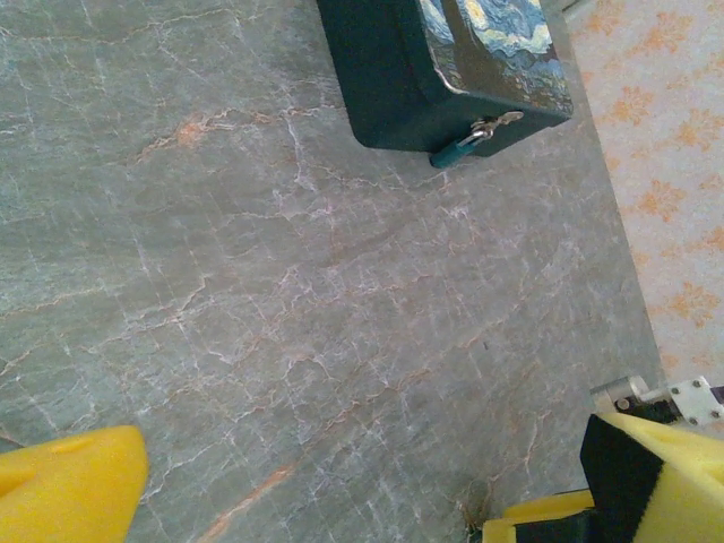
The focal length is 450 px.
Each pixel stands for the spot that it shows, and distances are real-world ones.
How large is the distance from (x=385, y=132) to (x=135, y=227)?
15.9 cm

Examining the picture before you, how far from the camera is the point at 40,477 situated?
2.71 inches

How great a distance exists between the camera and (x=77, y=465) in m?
0.074

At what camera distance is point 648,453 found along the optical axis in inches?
2.85

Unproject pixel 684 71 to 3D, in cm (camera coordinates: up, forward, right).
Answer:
(26.0, 57.2, 42.6)

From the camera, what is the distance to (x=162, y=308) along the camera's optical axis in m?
0.188

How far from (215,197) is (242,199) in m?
0.014

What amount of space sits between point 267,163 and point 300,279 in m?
0.066

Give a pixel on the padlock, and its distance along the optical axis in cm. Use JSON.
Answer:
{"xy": [458, 151], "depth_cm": 32.0}

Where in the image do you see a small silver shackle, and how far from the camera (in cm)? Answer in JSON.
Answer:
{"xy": [480, 132], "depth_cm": 30.9}

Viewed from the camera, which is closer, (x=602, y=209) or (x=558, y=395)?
(x=558, y=395)

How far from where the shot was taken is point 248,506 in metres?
0.191

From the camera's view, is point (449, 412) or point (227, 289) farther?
point (449, 412)

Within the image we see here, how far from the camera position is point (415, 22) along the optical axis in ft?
0.775

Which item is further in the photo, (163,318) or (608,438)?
(163,318)

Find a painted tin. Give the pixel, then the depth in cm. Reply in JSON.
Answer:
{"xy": [390, 79], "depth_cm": 25.6}

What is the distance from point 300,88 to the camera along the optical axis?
0.269 meters

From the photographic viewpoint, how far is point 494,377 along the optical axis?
322 millimetres

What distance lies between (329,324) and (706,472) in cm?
18.8

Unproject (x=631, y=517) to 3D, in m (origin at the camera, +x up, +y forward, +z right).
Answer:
(-0.043, 0.078, 0.049)
